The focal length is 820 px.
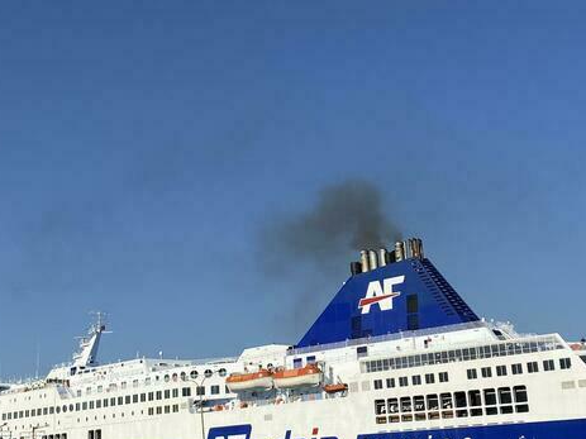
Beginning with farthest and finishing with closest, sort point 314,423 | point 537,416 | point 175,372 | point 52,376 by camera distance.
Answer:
point 52,376
point 175,372
point 314,423
point 537,416

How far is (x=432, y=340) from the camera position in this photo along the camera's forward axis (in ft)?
167

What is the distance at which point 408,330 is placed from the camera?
5343 cm

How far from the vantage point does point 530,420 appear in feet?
145

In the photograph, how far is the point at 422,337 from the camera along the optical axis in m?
52.2

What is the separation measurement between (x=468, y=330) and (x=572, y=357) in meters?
7.58

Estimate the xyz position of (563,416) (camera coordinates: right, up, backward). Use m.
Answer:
(13.99, -10.30, -43.17)

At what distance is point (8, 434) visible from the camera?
71089mm

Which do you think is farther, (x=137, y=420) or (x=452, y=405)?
(x=137, y=420)

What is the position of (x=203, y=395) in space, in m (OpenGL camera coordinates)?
(-6.65, -13.05, -59.96)

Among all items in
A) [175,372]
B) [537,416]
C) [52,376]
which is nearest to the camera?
[537,416]

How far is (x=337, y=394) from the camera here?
52.0 meters

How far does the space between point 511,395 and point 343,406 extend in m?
10.6

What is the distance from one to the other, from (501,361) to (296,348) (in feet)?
53.9

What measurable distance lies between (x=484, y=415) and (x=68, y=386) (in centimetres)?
3908

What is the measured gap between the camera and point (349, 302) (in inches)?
2263

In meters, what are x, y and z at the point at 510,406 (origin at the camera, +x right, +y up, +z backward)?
(11.78, -10.24, -45.09)

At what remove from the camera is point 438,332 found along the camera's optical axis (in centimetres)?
5126

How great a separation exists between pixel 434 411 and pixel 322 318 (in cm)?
1302

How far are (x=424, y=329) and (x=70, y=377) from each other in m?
36.0

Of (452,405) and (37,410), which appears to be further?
(37,410)

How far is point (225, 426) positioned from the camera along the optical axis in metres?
55.4
